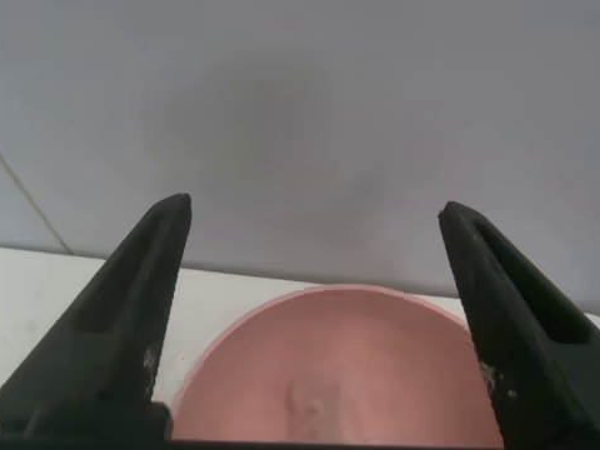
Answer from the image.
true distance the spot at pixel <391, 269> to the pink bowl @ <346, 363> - 3 inches
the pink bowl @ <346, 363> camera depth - 8 inches
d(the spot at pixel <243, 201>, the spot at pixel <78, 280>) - 5 inches
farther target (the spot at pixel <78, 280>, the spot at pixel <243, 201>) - The spot at pixel <78, 280>
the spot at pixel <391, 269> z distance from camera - 10 inches
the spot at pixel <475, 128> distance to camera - 7 inches
